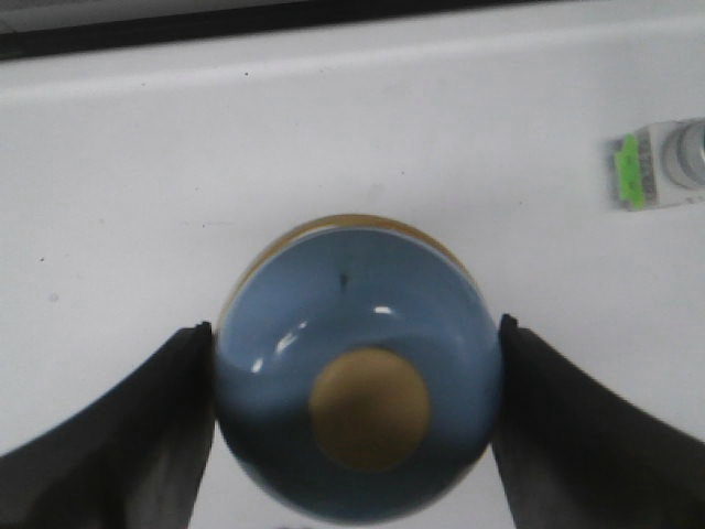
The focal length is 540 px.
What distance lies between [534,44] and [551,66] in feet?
0.047

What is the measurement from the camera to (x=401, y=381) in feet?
0.293

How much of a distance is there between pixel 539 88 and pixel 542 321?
12.1 cm

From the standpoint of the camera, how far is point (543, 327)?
0.276m

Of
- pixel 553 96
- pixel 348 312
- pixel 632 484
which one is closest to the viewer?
pixel 632 484

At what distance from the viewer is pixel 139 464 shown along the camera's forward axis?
0.079 m

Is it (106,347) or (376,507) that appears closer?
(376,507)

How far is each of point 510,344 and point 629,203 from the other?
0.191 metres

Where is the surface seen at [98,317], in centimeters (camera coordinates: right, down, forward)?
(-12.3, 3.8, 26.3)

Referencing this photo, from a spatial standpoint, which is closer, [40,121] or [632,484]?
[632,484]

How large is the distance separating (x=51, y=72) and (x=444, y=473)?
0.270 metres

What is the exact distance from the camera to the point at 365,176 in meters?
0.277

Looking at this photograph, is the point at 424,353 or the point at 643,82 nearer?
the point at 424,353

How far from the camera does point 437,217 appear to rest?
27.7 centimetres

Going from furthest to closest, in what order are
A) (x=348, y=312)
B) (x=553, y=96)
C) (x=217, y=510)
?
(x=553, y=96), (x=217, y=510), (x=348, y=312)

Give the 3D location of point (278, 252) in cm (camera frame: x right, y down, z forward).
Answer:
(-1.4, 0.2, 10.0)

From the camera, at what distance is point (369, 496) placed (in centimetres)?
9.3

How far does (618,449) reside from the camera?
0.072 metres

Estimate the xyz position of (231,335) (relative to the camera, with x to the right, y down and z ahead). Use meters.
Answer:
(-0.022, 0.017, 0.096)

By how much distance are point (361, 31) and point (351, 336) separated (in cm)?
22.8

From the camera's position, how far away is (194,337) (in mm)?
108

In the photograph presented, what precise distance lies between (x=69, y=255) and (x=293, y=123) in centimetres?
12.6

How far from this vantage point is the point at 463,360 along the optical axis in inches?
3.65
